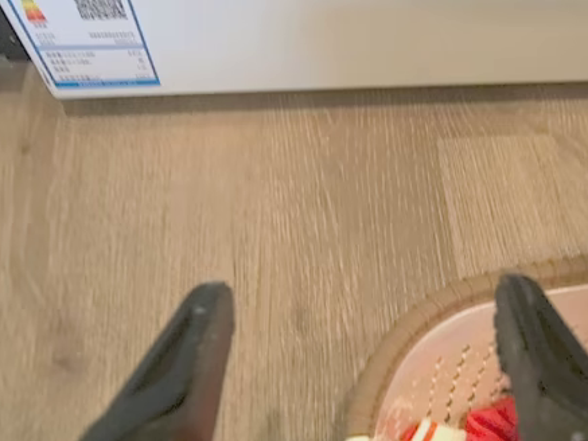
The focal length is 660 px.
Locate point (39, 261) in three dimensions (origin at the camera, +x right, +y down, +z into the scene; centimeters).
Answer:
(-15.9, 2.6, 44.2)

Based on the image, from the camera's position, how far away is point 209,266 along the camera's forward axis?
0.430m

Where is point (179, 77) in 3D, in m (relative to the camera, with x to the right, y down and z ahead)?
(-0.073, -0.094, 0.443)

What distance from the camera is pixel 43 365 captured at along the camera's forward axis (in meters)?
0.408

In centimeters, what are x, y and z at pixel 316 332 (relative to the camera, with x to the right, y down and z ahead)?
(1.4, 6.8, 40.0)

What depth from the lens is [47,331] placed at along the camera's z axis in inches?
16.45

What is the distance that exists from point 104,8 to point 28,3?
0.040 meters

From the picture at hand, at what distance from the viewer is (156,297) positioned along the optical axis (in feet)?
1.384

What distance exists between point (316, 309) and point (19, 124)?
0.843ft

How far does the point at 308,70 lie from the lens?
0.436m

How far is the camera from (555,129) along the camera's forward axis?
0.463 meters

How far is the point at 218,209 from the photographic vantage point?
44.9cm

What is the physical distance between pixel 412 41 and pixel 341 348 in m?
0.197

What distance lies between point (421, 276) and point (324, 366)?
0.278 ft

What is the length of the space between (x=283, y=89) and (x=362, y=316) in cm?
16.6

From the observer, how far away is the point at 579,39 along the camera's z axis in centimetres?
40.6

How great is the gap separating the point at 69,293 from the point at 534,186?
0.312 metres

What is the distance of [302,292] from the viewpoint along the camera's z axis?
1.363 feet
